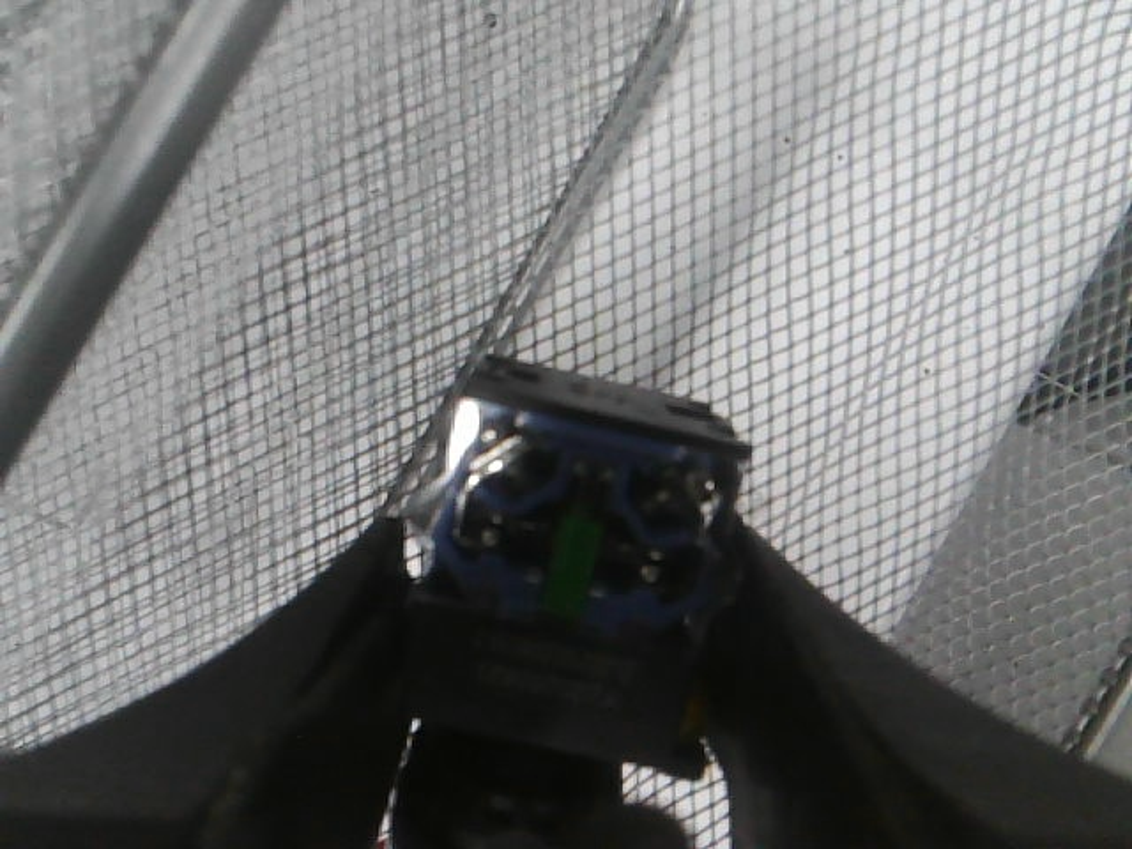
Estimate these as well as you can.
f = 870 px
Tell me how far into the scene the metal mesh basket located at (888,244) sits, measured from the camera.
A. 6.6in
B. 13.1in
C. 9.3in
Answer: C
